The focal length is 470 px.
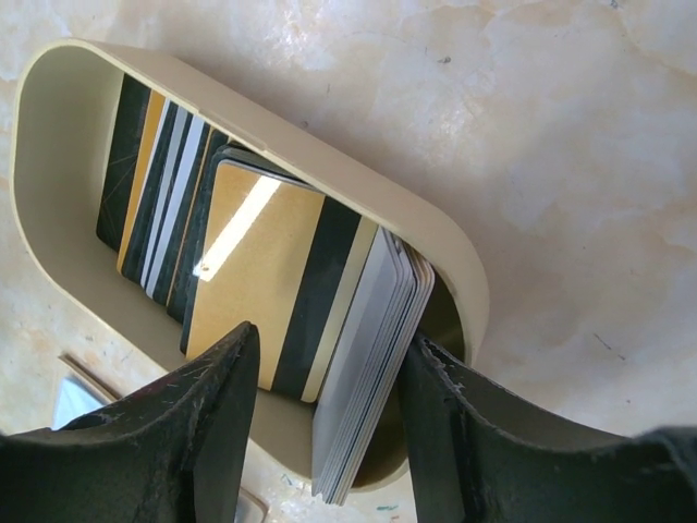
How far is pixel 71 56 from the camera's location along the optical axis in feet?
0.55

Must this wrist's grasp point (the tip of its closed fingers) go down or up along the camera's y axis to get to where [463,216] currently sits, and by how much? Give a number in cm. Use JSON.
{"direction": "up", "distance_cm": 3.7}

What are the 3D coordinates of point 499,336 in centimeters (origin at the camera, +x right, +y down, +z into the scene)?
(5.3, 2.6, 16.5)

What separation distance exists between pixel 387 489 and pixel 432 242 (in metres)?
0.14

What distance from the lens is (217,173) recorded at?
14.8cm

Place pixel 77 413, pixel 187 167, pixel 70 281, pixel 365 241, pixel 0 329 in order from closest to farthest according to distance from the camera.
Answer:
pixel 365 241 → pixel 187 167 → pixel 70 281 → pixel 77 413 → pixel 0 329

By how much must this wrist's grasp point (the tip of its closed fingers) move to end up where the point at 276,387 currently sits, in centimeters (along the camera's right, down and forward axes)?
(-2.2, 2.8, 3.7)

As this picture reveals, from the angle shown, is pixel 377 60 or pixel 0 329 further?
pixel 0 329

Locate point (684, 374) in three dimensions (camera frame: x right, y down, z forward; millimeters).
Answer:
(103, 35, 144)

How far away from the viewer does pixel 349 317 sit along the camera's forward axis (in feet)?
0.51

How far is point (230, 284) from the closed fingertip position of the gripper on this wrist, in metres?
0.04

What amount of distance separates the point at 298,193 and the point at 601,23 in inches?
3.81

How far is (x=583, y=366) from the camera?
15.6 centimetres

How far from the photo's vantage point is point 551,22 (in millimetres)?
134

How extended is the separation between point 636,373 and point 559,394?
0.03 meters

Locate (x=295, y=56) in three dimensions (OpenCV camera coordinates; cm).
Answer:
(-1.9, -7.3, 16.8)

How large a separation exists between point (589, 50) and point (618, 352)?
0.301ft

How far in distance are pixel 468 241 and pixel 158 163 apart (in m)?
0.12

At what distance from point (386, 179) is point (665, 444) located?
12.4 cm

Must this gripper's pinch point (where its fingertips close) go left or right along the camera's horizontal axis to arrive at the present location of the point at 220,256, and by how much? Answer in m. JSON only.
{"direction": "left", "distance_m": 0.037}

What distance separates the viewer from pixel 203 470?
0.269 feet

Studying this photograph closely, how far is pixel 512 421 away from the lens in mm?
74

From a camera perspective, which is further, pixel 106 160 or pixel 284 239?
pixel 106 160

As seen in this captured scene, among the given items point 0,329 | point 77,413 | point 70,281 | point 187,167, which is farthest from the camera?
point 0,329

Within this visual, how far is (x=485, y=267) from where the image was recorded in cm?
16.1

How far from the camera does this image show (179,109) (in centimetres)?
16.5

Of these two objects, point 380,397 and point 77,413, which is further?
point 77,413
